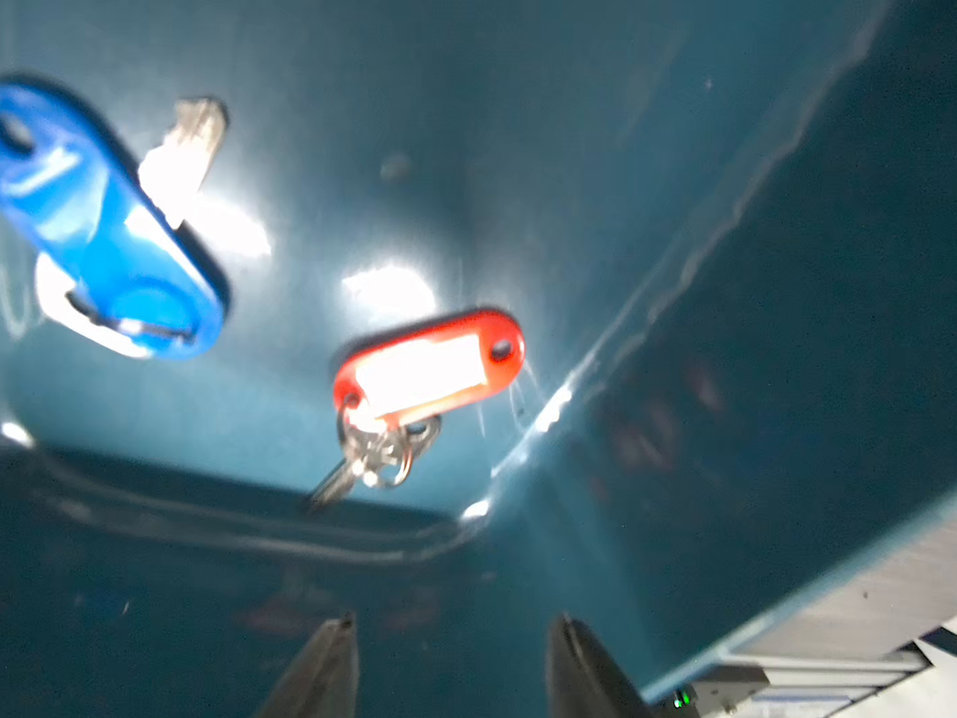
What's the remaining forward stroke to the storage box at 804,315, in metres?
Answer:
Approximately 0.022 metres.
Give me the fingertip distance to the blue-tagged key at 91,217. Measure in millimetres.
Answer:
Roughly 101 millimetres.
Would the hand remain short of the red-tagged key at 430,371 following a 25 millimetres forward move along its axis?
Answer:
yes
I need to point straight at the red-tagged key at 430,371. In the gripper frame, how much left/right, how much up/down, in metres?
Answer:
To line the gripper up with the red-tagged key at 430,371 in its own frame, it should move 0.003 metres left and 0.043 metres up.
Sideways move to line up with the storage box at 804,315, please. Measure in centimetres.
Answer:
That's 6.9 centimetres right.
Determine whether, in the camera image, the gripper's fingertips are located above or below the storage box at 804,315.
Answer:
The gripper's fingertips appear below the storage box at 804,315 in the camera image.
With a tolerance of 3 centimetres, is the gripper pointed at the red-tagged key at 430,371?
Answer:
no
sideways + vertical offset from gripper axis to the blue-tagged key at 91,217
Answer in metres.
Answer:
Move the gripper 0.061 metres left and 0.078 metres up.
